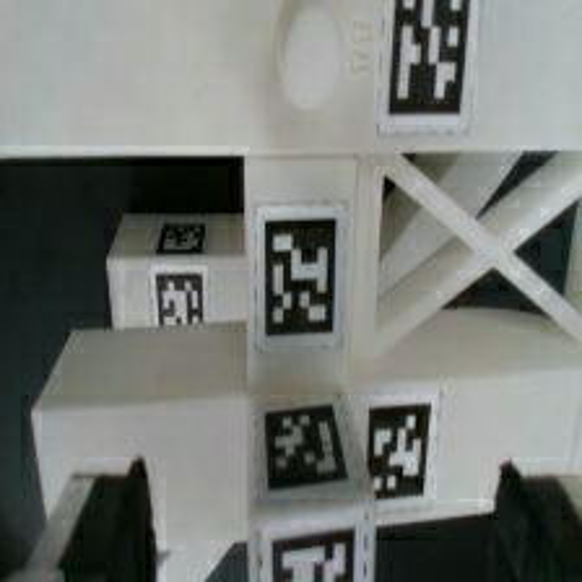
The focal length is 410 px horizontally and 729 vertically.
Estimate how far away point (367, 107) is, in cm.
11.2
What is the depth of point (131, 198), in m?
0.211
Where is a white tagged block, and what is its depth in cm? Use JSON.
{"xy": [313, 502], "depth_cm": 10.1}
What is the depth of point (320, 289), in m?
0.123
